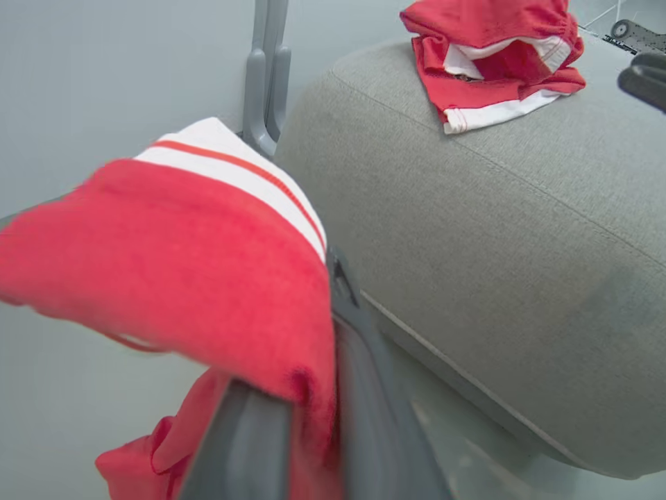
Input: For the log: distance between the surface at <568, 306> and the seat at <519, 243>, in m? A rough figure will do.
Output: That's roughly 0.07 meters.
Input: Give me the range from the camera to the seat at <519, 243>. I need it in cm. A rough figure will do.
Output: It's roughly 31 centimeters from the lens.
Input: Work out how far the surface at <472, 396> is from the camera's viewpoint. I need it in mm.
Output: Maybe 439 millimeters.
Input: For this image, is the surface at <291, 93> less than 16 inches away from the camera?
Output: No.
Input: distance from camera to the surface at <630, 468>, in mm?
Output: Estimated at 347 millimeters.
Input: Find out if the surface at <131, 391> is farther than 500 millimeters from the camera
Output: No.
